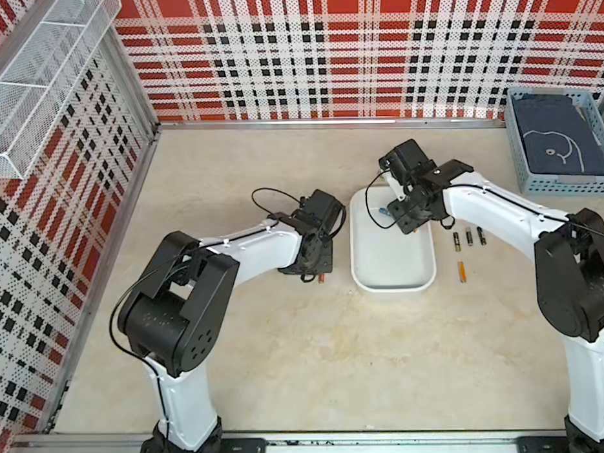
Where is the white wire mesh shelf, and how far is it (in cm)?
(2, 139), 69.4 cm
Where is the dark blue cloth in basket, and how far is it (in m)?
(557, 137), 1.085 m
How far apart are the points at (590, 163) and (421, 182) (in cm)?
53.5
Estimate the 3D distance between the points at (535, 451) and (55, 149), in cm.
99.4
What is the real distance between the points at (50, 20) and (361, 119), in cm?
72.4
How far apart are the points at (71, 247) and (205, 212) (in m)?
0.267
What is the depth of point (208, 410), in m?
0.640
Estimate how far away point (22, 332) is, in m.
0.797
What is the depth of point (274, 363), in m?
0.854
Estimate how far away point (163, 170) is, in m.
1.156
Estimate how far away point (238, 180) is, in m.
1.120
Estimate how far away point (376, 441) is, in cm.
78.1
